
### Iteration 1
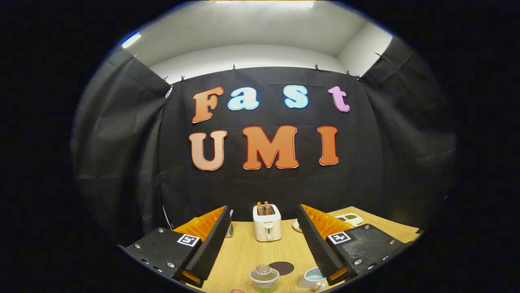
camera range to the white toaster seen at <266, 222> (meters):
0.456

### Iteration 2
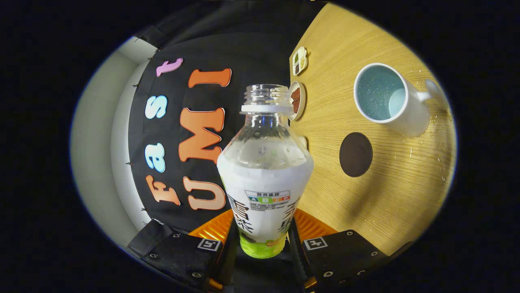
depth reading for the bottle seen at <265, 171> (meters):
0.064

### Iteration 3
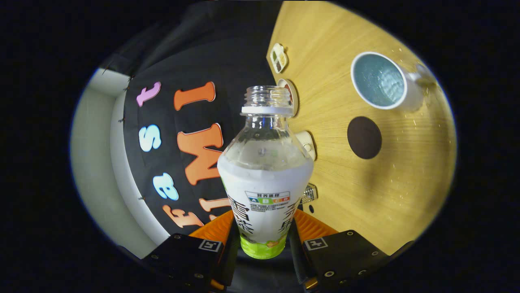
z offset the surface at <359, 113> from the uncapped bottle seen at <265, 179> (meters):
0.166

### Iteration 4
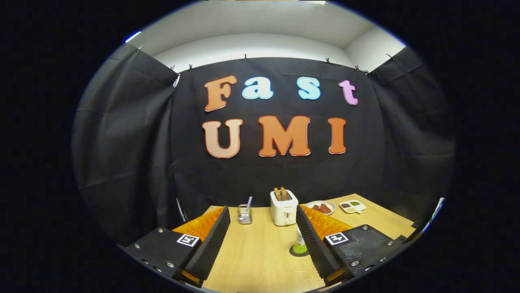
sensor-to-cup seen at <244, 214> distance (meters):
0.610
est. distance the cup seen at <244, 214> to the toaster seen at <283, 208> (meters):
0.217
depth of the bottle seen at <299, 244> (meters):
0.336
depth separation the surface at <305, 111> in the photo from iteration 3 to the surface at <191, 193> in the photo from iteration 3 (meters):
0.250
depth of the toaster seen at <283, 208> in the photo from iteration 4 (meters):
0.541
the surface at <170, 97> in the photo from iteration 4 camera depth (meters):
0.855
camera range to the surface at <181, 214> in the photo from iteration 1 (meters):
0.726
